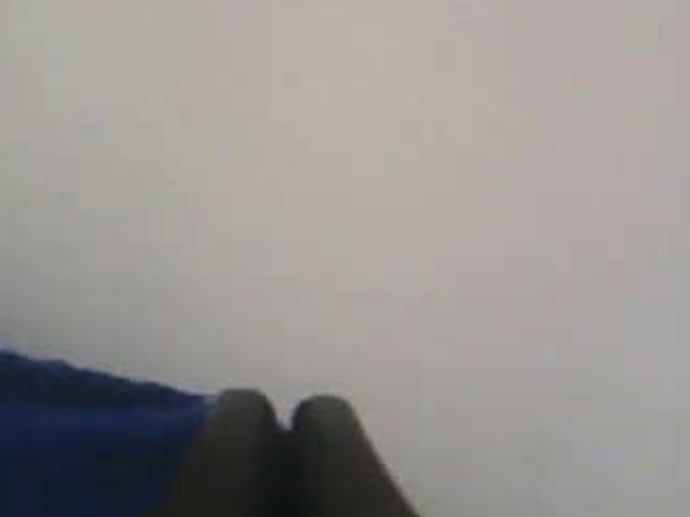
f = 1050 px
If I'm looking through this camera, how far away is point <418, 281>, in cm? 19 centimeters
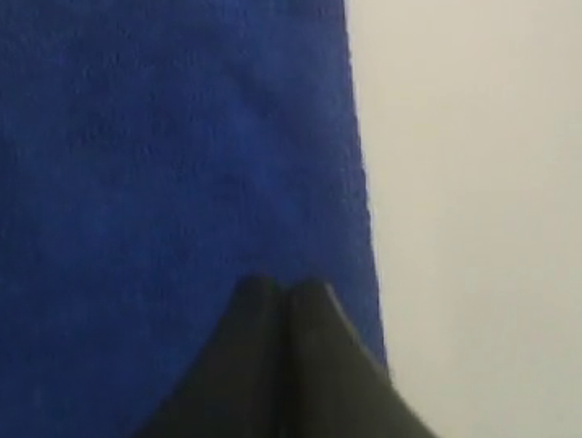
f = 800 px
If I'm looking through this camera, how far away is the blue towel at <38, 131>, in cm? 21 centimeters
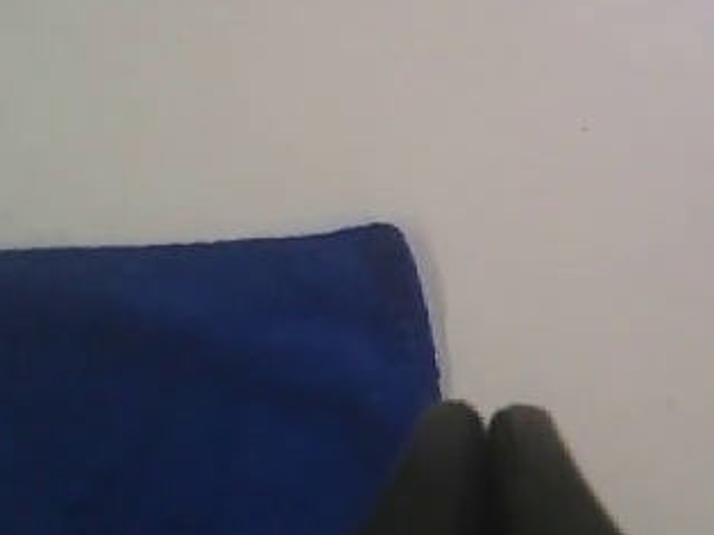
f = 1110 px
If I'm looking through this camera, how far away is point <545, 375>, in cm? 25 centimeters
